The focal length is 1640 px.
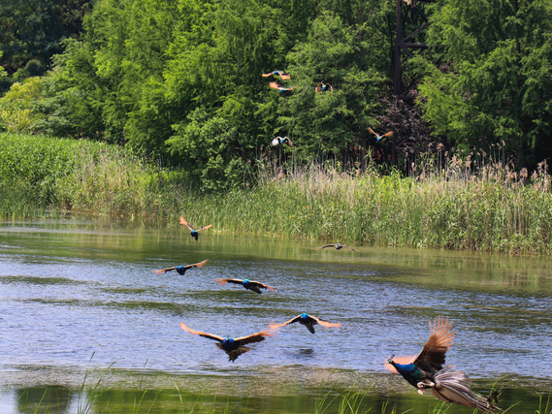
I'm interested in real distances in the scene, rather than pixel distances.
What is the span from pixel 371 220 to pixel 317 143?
2199cm

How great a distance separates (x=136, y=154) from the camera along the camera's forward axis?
78.4 meters

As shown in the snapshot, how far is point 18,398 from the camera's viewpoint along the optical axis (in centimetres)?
1254

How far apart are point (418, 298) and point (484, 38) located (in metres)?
32.6

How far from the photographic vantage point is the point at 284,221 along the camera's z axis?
47249mm

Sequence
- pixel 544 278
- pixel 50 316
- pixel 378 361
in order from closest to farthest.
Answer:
pixel 378 361 → pixel 50 316 → pixel 544 278

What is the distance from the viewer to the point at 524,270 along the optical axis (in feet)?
109

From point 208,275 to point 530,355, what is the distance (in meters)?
12.7

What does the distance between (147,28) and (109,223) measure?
24.3 metres

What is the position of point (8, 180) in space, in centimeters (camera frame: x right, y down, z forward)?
(-951, -93, 5848)

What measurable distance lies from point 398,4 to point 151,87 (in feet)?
46.4

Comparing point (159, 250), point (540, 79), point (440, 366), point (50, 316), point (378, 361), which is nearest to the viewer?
point (440, 366)

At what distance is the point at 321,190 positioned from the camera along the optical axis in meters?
45.9

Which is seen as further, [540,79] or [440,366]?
[540,79]

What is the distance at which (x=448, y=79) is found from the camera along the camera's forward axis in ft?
189

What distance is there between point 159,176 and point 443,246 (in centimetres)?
2626

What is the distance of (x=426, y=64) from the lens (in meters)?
64.1

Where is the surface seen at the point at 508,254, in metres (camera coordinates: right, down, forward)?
(5.79, 1.18, 40.80)

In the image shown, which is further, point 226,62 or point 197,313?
point 226,62

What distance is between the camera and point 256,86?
70.4 meters

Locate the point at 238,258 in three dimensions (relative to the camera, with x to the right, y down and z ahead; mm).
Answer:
(-788, 1070, 34225)

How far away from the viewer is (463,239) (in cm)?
4184
